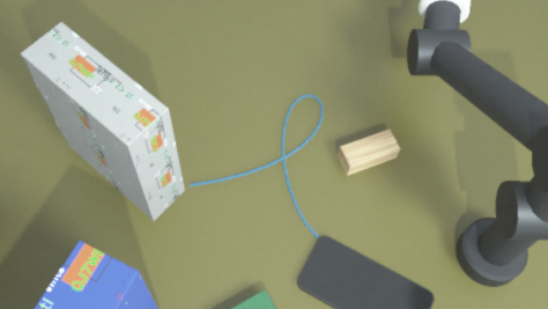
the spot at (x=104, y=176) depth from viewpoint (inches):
33
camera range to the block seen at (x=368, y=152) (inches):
33
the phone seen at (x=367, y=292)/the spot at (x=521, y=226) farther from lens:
phone seen at (x=367, y=292)
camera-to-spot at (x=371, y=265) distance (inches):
32
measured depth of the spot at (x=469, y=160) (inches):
35
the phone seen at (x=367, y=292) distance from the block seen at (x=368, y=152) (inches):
7
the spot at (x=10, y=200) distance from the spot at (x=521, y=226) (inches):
24
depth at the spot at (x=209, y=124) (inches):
35
